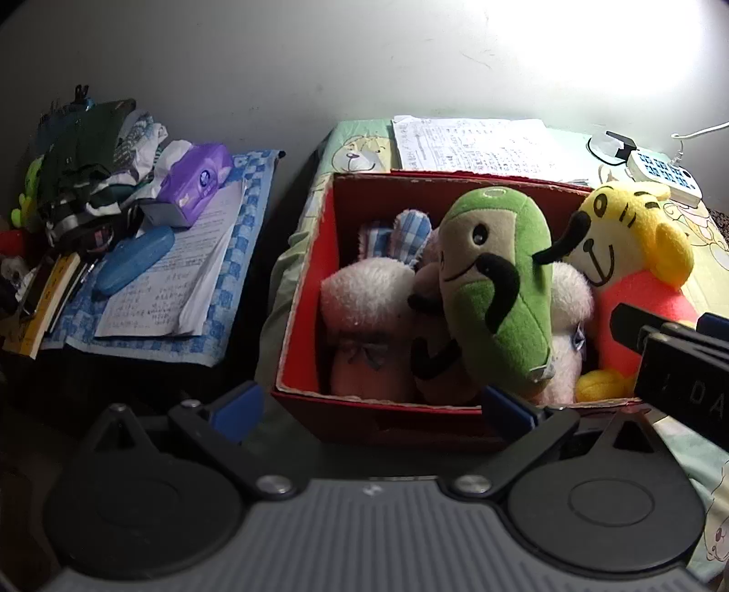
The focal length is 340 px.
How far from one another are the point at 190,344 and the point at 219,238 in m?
0.163

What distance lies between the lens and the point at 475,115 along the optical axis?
546mm

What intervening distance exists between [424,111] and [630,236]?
48.6cm

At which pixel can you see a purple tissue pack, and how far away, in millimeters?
(195, 182), 437 millimeters

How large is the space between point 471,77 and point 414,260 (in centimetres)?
44.4

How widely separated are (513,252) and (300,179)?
628mm

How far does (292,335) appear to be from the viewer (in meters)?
0.185

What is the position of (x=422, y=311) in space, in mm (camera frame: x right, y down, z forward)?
(29, 5, 212)

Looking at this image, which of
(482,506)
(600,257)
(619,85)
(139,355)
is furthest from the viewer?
(619,85)

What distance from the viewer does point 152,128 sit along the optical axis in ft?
1.540

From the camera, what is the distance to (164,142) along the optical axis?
0.593m

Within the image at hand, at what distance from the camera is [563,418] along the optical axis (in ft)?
0.271

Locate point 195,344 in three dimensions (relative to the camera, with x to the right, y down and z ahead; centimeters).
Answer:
(-20.3, 4.7, 34.1)

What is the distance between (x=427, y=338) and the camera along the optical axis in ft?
0.671

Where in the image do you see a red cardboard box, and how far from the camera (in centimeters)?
(300, 292), 19.9 centimeters

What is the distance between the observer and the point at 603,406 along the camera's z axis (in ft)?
0.499

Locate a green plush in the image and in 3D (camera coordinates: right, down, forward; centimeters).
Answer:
[496, 283], at (5.4, -0.9, 14.5)

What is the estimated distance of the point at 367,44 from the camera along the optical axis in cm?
44.7

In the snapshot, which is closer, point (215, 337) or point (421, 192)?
point (421, 192)

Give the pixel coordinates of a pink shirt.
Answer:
[636,299]

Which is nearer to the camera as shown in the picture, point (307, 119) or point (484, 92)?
point (484, 92)
